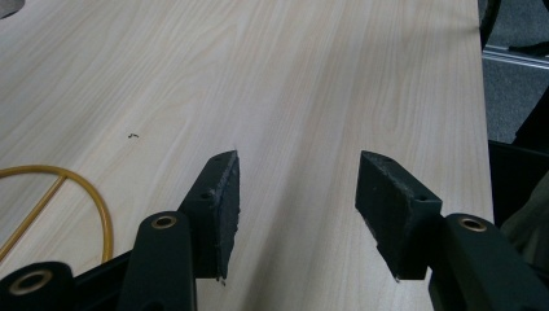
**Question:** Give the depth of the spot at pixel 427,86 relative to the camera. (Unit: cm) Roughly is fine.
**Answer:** Roughly 24 cm.

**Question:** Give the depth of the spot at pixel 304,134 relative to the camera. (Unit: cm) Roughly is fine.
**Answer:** Roughly 22 cm.

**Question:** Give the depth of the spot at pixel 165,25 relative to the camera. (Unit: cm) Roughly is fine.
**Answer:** Roughly 29 cm.

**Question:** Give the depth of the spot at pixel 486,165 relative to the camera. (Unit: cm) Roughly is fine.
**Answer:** Roughly 20 cm.

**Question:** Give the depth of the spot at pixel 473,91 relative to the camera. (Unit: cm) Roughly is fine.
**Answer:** Roughly 24 cm.

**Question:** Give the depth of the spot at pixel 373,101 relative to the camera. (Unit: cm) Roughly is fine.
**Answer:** Roughly 23 cm.

